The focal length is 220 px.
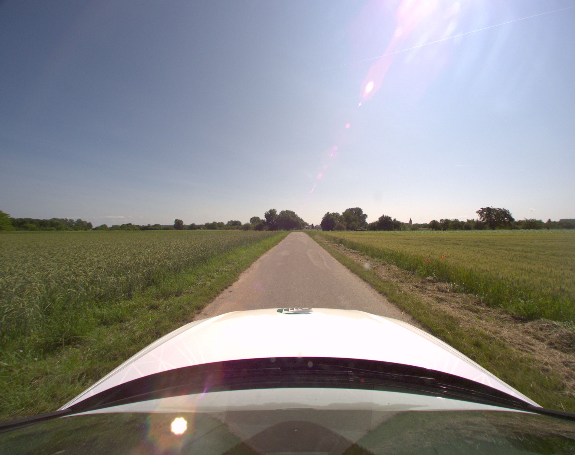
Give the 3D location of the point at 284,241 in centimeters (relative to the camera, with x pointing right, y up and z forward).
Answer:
(-74, -163, 2395)

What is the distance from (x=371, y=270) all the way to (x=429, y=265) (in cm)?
161

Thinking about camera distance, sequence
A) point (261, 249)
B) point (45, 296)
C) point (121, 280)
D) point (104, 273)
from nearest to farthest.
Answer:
point (45, 296) < point (121, 280) < point (104, 273) < point (261, 249)

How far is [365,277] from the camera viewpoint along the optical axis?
20.5ft

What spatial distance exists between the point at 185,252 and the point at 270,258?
4.22 metres

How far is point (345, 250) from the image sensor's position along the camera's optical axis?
1370cm

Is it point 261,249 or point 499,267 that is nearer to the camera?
point 499,267

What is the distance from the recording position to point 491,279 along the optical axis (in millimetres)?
4237

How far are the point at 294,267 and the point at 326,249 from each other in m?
6.69

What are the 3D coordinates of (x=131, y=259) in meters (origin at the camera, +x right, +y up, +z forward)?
(-4.35, -0.89, 5.86)

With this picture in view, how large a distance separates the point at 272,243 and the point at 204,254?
10209 millimetres

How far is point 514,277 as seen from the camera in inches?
156

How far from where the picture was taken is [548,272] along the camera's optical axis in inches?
190

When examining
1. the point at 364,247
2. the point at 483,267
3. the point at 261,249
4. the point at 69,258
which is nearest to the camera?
the point at 483,267

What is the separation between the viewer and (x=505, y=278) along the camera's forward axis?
423 centimetres

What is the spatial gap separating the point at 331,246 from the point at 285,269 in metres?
7.85

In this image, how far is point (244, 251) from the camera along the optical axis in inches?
504

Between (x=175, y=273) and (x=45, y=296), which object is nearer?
(x=45, y=296)

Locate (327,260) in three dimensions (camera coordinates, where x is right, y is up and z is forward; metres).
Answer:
(1.64, -1.58, 9.93)

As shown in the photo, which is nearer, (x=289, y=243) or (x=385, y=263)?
(x=385, y=263)

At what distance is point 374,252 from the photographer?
10.6m

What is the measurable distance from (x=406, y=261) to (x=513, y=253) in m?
6.65

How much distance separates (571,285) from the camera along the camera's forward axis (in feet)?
11.8
